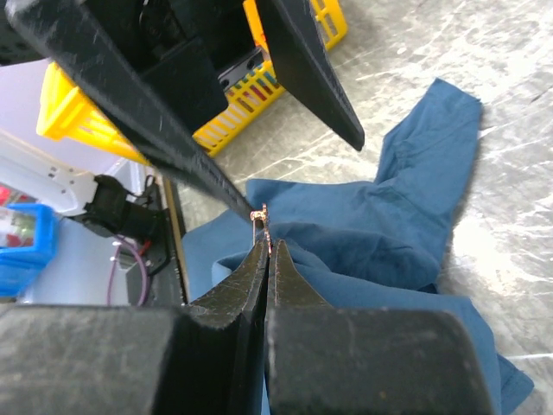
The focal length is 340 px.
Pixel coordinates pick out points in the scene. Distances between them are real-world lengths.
From point 351,98 to point 224,92 it is 12.7 inches.
From point 47,218 to point 378,37 it is 35.0 inches.
From point 160,60 to point 28,168 it is 15.5 inches.
The distance from the camera to point 160,60 is 6.3 inches.
From the lens, point 77,47 is about 4.7 inches away.
Point 351,98 appears at a camera distance of 18.8 inches.
